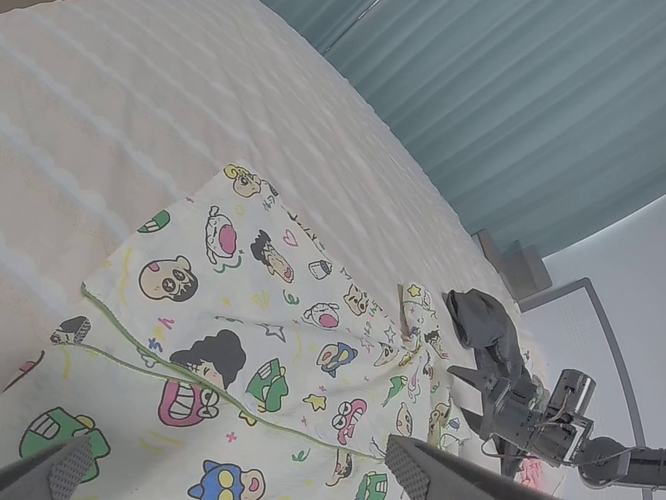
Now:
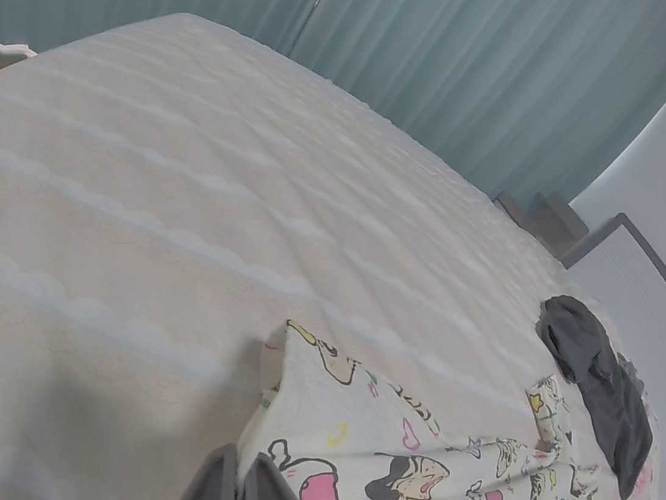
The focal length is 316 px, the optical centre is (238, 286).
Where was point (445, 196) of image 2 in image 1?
[401, 183]
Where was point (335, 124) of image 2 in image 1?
[325, 101]
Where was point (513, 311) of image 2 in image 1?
[421, 266]
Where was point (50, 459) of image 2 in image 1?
[113, 124]
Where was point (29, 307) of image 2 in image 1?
[120, 87]
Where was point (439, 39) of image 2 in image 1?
[455, 76]
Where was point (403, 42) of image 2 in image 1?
[423, 70]
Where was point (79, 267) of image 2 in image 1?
[144, 85]
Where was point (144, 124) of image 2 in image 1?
[190, 50]
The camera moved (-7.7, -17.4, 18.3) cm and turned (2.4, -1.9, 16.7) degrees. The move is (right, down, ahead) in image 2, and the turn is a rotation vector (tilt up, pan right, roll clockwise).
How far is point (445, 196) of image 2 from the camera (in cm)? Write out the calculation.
In image 1: (401, 183)
Lens distortion: too large to triangulate
Estimated depth ≈ 61.3 cm
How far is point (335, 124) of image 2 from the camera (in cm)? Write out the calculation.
In image 1: (325, 101)
Lens distortion: too large to triangulate
Estimated depth ≈ 52.6 cm
